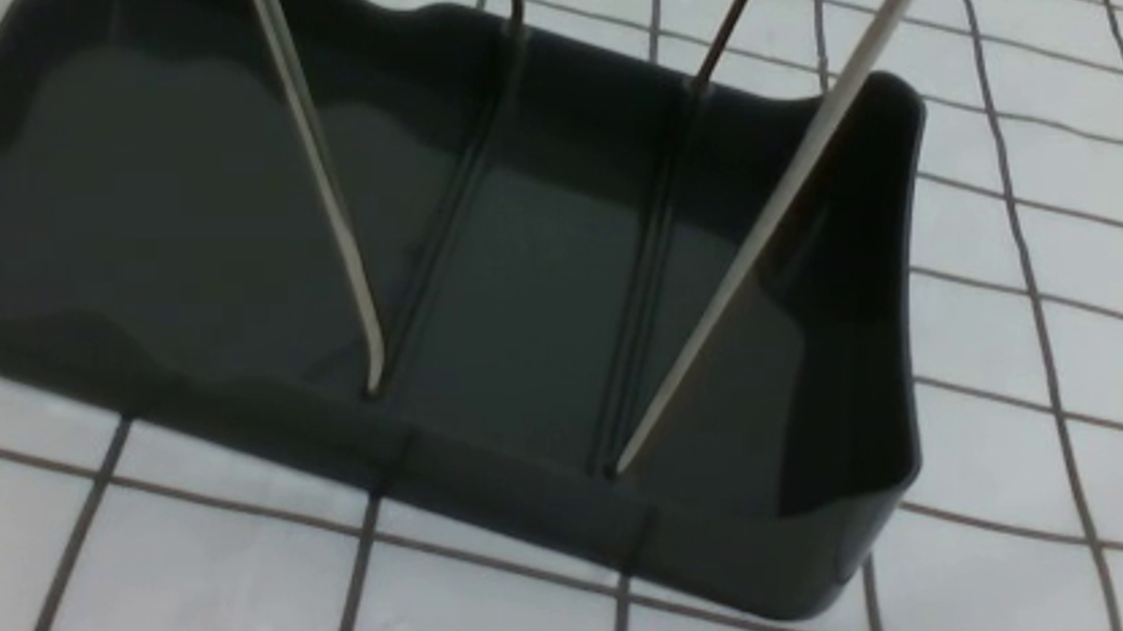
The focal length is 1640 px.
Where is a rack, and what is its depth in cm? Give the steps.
Location: (177, 171)
Endpoints: (15, 1), (915, 130)
Span in the image = √((915 - 15)² + (130 - 1)²) = 909 px
Actual span ≈ 21.4 cm
Distance from the camera = focal length × actual span / span in the image = 1640 × 21.4 / 909 = 38.6 cm
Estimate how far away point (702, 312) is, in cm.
37.3
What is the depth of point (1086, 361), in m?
0.393
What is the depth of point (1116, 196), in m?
0.448
